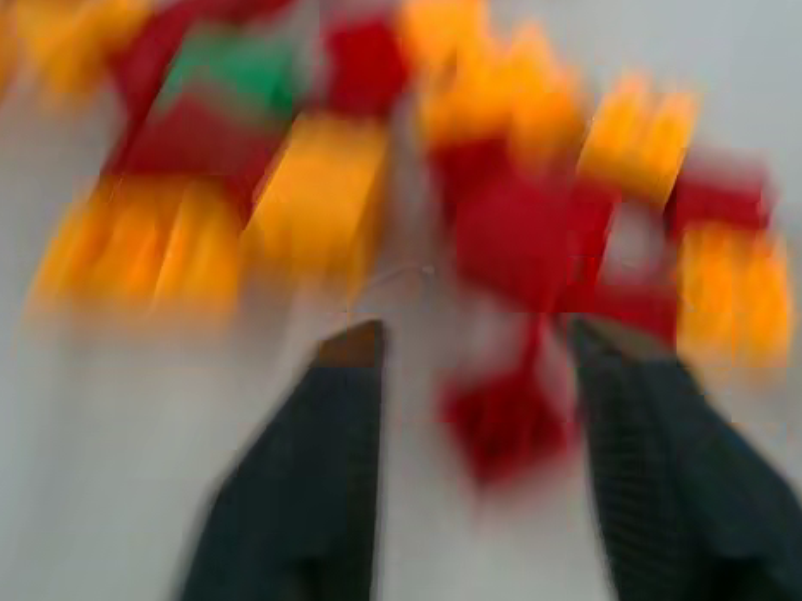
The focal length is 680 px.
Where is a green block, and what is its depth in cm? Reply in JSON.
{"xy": [244, 66], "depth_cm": 20.4}
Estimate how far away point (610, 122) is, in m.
0.208
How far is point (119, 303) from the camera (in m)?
0.170
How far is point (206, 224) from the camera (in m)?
0.177
